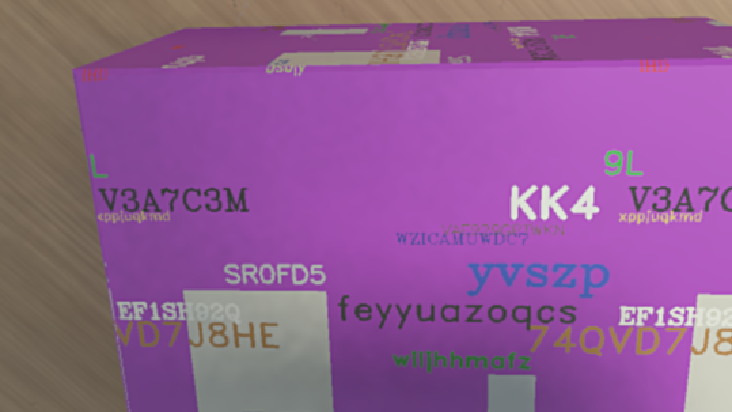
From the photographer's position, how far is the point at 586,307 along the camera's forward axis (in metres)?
0.12

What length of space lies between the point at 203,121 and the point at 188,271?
0.081 feet

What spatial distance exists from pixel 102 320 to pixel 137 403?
0.06 m

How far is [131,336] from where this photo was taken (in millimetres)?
131

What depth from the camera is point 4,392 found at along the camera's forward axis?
20.4 cm

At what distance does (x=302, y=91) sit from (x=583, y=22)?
0.220 feet

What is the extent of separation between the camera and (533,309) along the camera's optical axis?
0.12 meters

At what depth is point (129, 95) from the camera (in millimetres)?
118

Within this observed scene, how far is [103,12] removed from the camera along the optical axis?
0.553ft

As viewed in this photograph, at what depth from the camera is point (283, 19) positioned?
165 mm

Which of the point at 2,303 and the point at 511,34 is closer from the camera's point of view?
the point at 511,34

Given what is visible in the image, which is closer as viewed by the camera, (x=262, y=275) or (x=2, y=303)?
(x=262, y=275)

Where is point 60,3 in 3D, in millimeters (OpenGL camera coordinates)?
(-65, 43, -169)

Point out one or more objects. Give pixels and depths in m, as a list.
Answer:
- box (450, 233): 0.119 m

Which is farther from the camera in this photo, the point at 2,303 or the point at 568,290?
the point at 2,303

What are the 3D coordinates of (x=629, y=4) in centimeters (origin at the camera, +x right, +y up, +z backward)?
(5.3, 4.0, -15.7)

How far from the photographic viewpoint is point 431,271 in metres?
0.12
